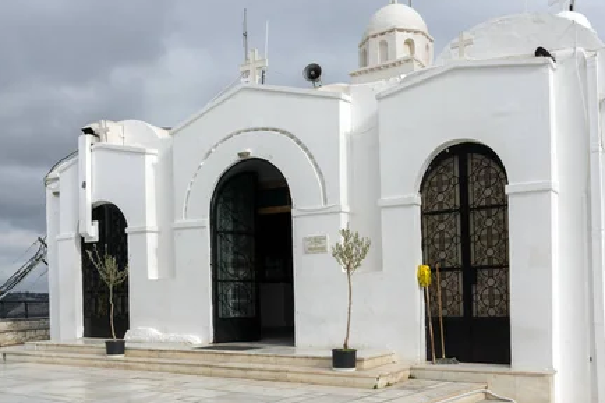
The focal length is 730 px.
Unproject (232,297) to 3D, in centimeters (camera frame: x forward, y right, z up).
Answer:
(1383, -134, -183)

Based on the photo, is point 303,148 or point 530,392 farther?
point 303,148

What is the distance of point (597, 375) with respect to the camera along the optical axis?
9630 mm

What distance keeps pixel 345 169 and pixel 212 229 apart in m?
3.04

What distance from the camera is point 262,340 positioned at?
13.8 m

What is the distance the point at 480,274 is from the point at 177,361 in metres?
5.07

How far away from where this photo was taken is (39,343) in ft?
47.9

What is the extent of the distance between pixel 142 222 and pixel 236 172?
219 centimetres

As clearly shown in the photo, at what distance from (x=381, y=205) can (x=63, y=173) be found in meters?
8.31

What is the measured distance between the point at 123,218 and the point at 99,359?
11.0 ft

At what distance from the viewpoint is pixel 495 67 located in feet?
33.7

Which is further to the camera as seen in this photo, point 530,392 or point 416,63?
point 416,63

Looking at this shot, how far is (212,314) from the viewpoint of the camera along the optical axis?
1326 centimetres

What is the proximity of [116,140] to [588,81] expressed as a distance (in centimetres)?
990

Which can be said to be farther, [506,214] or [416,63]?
[416,63]

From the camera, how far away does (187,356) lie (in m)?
12.1

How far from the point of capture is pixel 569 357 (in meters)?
9.88

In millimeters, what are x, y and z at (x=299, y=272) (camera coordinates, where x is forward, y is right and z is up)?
(12109, -58, -1182)

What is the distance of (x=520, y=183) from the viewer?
9982mm

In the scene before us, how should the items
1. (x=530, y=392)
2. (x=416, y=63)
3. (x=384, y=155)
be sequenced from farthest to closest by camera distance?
(x=416, y=63)
(x=384, y=155)
(x=530, y=392)

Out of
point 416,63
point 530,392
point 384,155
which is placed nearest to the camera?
point 530,392

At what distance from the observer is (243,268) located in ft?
46.3

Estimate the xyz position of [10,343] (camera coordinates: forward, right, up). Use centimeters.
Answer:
(1788, -719, -350)
